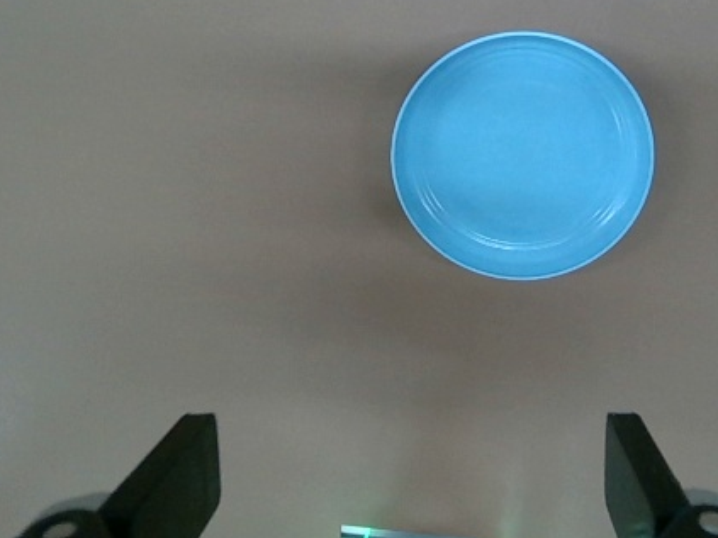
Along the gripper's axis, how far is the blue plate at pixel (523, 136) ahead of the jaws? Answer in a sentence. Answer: The approach-axis offset between the TCP and the blue plate at pixel (523, 136) is 35.2 centimeters.
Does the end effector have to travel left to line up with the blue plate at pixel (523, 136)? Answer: no
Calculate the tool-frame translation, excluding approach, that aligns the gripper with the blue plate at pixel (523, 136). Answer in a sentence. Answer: To center the blue plate at pixel (523, 136) on the tool axis, the gripper moves 6.3 centimeters to the right and 6.4 centimeters up.
